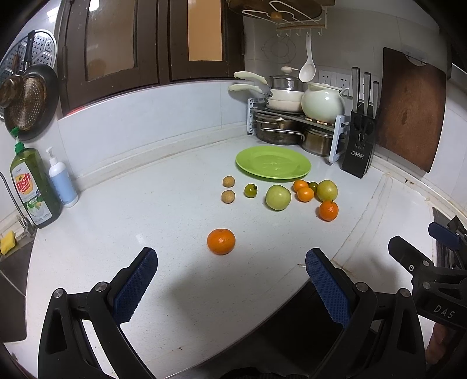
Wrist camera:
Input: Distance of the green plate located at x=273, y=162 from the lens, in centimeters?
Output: The green plate located at x=273, y=162 sits about 52.7 centimeters away.
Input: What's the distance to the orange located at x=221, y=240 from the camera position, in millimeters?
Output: Its depth is about 257 millimeters.
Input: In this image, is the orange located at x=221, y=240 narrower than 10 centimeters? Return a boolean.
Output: True
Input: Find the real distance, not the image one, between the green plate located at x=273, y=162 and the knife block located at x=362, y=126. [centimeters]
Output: It's about 30.2 centimeters.
